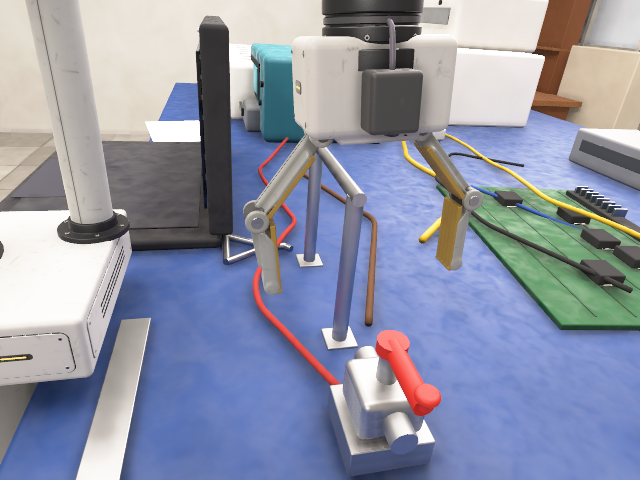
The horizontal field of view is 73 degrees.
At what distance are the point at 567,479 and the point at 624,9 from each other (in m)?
3.991

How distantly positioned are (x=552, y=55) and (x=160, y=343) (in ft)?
13.158

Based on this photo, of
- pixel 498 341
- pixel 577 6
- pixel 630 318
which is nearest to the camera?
pixel 498 341

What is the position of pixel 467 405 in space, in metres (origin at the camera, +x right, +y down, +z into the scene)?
(0.180, 0.202, 0.529)

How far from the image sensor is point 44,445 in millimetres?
442

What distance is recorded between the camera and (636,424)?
522mm

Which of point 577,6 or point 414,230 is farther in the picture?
point 577,6

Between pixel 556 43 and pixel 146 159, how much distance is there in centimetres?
360.8

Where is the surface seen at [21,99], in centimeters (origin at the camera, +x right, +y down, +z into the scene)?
(-266.0, -125.2, 387.3)

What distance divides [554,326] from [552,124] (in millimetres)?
1875

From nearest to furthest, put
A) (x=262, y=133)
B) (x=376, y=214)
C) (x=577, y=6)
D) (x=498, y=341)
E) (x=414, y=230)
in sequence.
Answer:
(x=498, y=341) < (x=414, y=230) < (x=376, y=214) < (x=262, y=133) < (x=577, y=6)

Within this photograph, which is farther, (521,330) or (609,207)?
(609,207)

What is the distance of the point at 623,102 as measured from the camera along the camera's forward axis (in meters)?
3.020

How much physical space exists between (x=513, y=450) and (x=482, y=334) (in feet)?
0.658

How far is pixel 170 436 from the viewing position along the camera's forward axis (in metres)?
0.462

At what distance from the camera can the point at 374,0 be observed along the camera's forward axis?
0.246m

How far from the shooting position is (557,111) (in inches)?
133.62

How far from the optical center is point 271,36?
4.073m

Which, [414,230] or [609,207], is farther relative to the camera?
[609,207]

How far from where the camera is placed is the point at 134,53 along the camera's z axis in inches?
153.41

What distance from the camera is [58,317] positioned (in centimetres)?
43.3

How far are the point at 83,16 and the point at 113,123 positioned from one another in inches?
35.64

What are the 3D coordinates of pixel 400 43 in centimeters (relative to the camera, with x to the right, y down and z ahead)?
(4.8, -11.8, 26.1)
